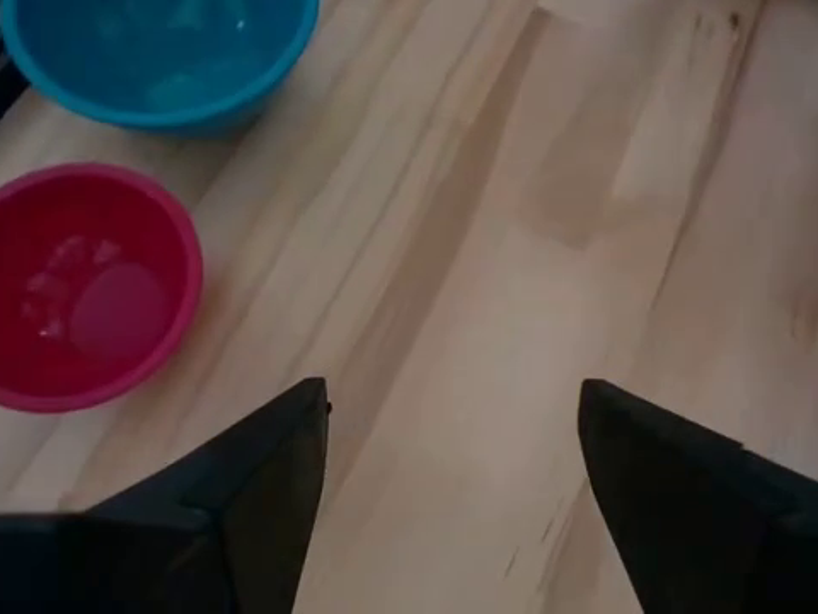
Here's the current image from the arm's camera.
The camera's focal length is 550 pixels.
How far does the hand have to reach forward to get level with the blue bowl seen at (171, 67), in centimetres? Number only.
26.4

The gripper should point straight at the blue bowl. How far must it move in each in-plane direction, in centimetres?
left 16.0, then up 8.2

